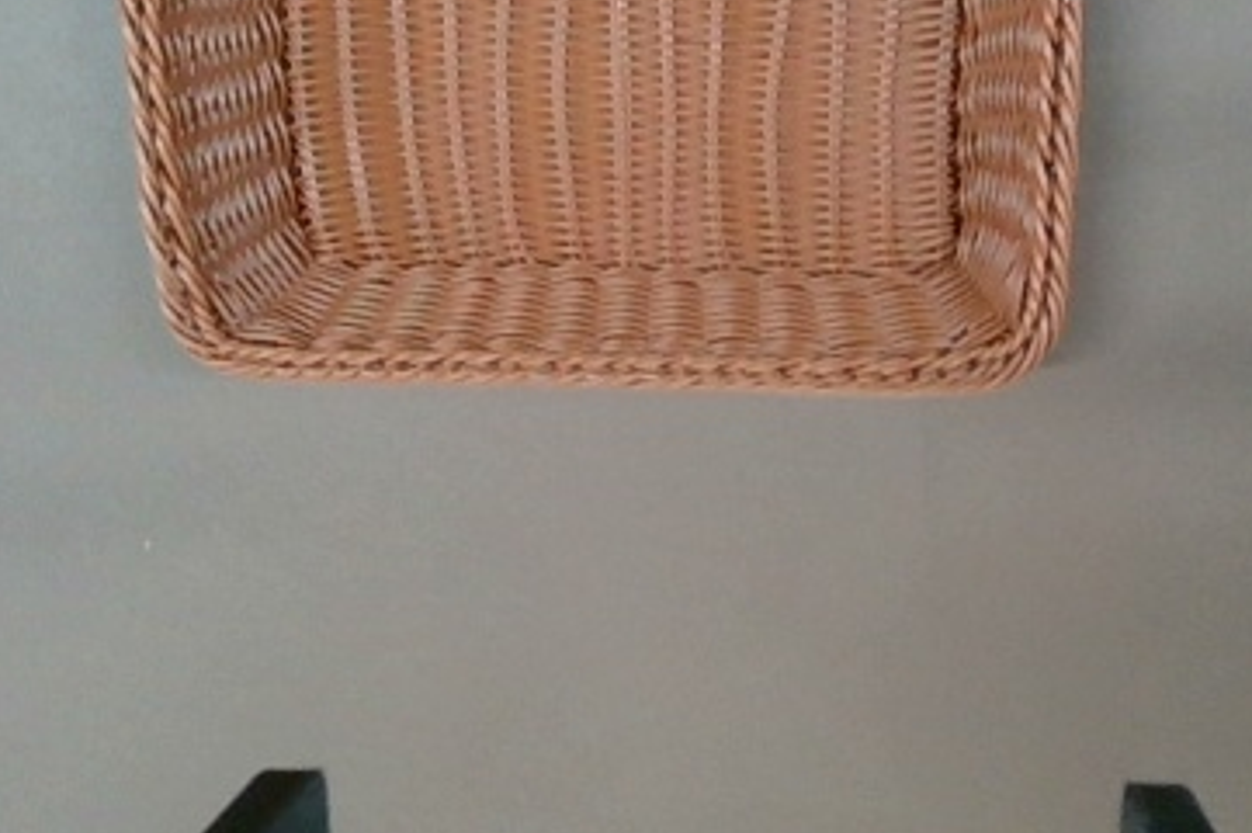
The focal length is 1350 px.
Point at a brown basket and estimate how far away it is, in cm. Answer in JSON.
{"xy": [587, 36], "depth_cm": 53.8}
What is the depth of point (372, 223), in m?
0.556
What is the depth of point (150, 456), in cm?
58.8
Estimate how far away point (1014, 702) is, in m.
0.607
